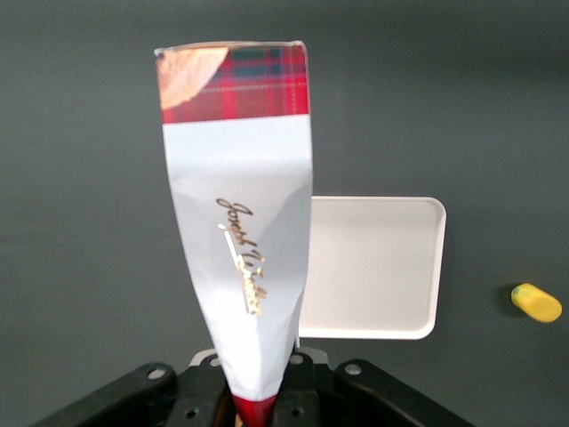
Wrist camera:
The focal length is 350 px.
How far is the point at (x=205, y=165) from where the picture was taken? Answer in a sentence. From where the picture was taken, the point at (x=205, y=165) is about 3.8 inches away.
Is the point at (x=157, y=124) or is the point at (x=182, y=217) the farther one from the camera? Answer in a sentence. Of the point at (x=157, y=124) and the point at (x=182, y=217), the one farther from the camera is the point at (x=157, y=124).
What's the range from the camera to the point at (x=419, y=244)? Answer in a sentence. As far as I can tell, the point at (x=419, y=244) is 22.6 inches from the camera.
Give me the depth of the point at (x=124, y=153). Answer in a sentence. As far as I can tell, the point at (x=124, y=153) is 22.6 inches from the camera.
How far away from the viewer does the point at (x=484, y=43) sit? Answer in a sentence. The z-distance from the camera to the point at (x=484, y=43) is 20.4 inches.
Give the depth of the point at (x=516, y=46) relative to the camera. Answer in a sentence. The point at (x=516, y=46) sits 20.3 inches from the camera.
